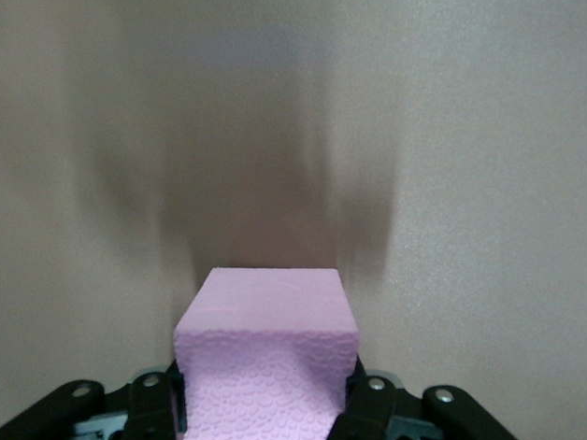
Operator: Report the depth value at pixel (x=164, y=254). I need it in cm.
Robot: 17.6
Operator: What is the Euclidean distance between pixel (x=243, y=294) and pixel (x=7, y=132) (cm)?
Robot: 13.9
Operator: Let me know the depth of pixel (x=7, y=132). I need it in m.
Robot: 0.171
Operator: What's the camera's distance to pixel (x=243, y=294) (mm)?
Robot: 139
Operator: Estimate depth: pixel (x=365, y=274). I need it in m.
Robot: 0.165
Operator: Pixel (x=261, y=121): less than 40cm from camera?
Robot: Yes
